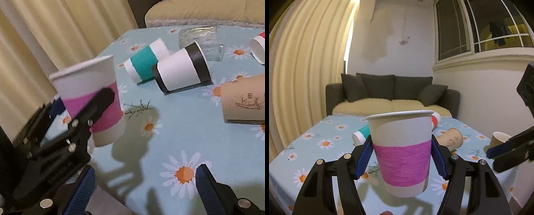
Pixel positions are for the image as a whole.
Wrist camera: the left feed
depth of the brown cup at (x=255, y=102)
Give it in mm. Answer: It's roughly 179 mm from the lens.
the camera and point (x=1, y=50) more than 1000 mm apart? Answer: No.
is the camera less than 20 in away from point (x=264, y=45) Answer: Yes.
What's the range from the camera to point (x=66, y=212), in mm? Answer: I'd estimate 65 mm.
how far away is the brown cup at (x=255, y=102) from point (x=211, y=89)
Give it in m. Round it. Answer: approx 0.11 m
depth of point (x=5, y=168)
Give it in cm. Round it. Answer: 12 cm or so.
